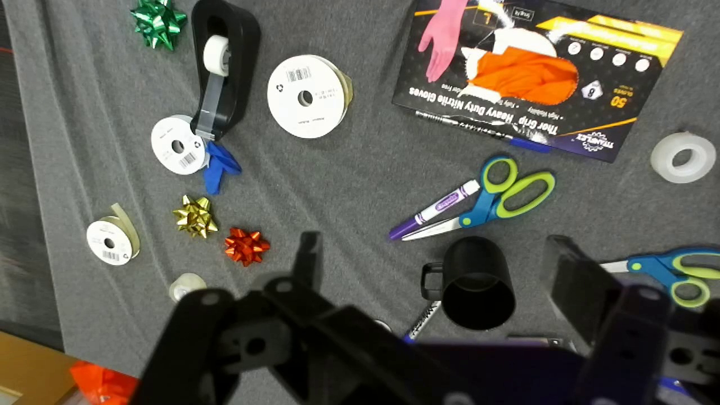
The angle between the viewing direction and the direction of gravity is 27°.
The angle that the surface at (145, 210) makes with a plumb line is 90°.
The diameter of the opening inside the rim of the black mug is 7.9 cm.
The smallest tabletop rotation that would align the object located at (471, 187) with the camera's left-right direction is 40°.
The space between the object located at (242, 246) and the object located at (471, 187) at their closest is 20.1 cm.
